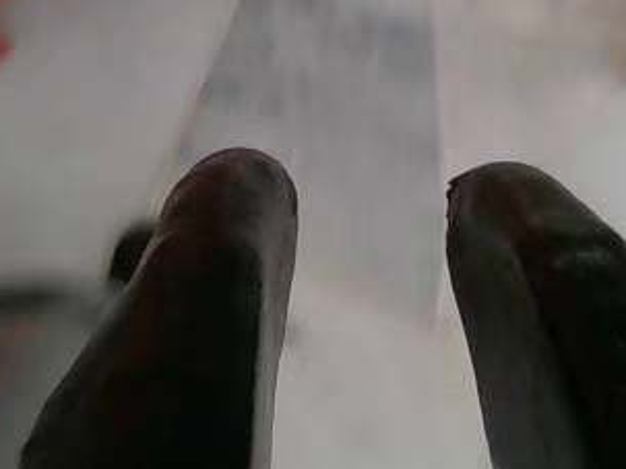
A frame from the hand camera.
Compute the depth of the spot at (244, 69) in camera coordinates.
Options: 62.5 cm | 130.5 cm | 272.7 cm
Answer: 62.5 cm
At what distance from the camera does the spot at (36, 251) appear?
Options: 26.7 cm | 41.2 cm | 63.5 cm
Answer: 63.5 cm
Estimate the distance that separates the spot at (290, 137) and the spot at (317, 160).
Options: 2.7 cm | 1.6 cm
Answer: 2.7 cm
does the spot at (317, 160) sit further than 90 cm away from the lens
Options: Yes | No
Answer: No
Is the spot at (290, 137) less than 30 cm from the camera?
Options: Yes | No
Answer: No
